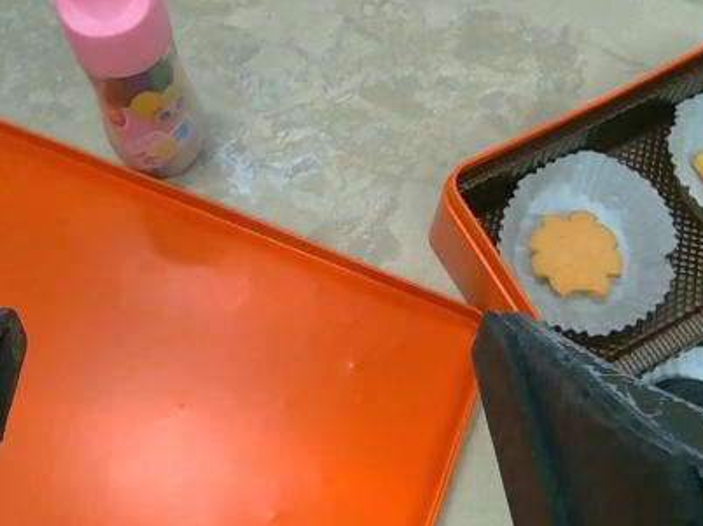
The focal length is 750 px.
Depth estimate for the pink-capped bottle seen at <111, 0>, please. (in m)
0.291m
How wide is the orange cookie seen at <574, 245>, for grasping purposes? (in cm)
4.1cm
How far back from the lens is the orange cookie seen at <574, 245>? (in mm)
353mm
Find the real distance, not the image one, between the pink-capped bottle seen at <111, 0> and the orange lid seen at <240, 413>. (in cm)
18.7cm
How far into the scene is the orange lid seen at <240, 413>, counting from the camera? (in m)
0.341m
